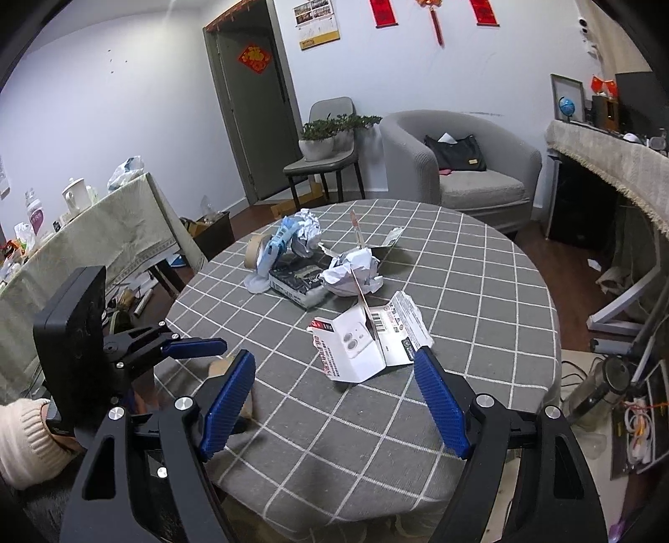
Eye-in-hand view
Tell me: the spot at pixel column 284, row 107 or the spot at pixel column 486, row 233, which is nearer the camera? The spot at pixel column 486, row 233.
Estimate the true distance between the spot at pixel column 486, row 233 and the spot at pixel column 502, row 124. 139.5 centimeters.
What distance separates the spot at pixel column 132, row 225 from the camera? 60.3 centimeters.
